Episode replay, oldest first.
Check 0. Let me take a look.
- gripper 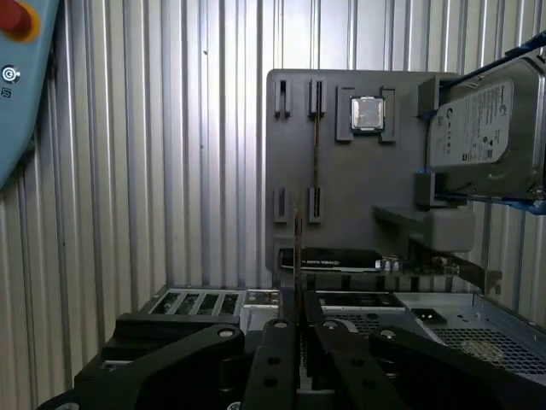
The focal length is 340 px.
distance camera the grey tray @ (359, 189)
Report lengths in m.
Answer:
0.359 m
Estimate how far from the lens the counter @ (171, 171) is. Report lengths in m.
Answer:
0.361 m
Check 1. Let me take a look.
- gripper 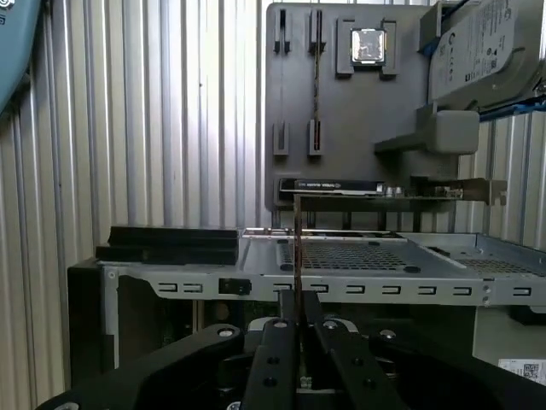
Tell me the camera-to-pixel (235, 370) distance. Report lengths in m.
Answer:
0.104 m
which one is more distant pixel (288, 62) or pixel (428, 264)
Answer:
Pixel (288, 62)
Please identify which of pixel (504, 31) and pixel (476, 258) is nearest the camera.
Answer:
Pixel (504, 31)
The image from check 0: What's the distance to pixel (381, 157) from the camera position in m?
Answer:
0.355 m
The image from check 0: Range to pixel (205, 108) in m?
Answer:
0.355 m
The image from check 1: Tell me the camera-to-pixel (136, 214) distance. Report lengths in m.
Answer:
0.364 m
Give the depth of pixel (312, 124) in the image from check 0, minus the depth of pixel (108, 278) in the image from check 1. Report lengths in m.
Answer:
0.144 m
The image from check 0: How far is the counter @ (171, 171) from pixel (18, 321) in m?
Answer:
0.243 m
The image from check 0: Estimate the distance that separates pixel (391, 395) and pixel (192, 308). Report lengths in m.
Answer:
0.270 m
